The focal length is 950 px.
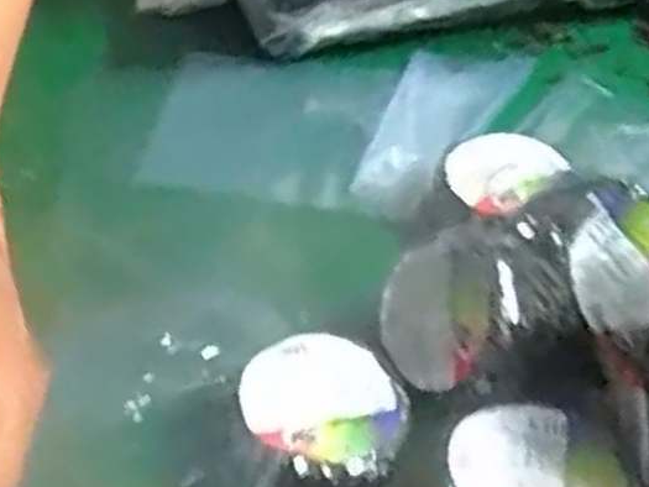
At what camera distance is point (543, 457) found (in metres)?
0.969

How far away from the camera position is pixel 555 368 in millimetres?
1031

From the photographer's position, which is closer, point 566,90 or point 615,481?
point 615,481

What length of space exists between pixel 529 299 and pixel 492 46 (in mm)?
675

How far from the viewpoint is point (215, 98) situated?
152.6 cm

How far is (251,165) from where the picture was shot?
144.7 cm

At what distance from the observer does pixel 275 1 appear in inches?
59.18

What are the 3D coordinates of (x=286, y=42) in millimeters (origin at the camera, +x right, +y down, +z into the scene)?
(-60, -322, 1503)

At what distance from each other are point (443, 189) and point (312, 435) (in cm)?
42.7

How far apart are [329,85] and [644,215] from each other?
538 millimetres

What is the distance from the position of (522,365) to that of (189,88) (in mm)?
760

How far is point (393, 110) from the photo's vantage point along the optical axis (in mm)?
1408

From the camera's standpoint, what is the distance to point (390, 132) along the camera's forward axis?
53.99 inches

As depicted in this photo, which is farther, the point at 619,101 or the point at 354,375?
the point at 619,101

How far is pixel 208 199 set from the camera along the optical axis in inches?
56.16

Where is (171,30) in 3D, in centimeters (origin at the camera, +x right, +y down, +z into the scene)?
(-26.6, -37.3, 161.4)

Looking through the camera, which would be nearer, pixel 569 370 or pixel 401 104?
pixel 569 370

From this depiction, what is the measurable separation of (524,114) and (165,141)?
552mm

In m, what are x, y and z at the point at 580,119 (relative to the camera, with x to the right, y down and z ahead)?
(0.370, -0.187, 1.458)

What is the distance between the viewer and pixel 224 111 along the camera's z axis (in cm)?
150.9

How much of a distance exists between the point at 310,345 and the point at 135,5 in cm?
88.4
